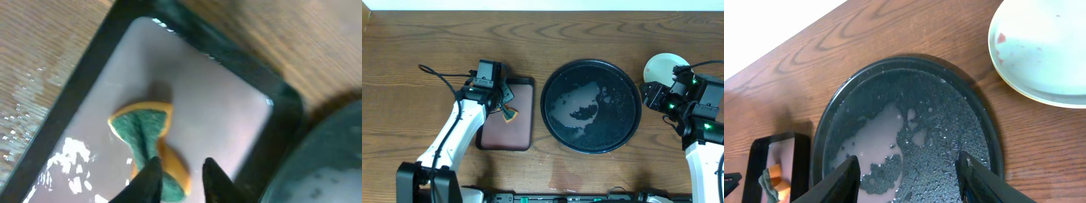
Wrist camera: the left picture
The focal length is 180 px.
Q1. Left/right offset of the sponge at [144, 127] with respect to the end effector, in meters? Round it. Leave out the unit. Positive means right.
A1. -0.03

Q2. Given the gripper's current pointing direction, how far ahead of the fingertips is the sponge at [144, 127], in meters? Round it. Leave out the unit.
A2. 0.06

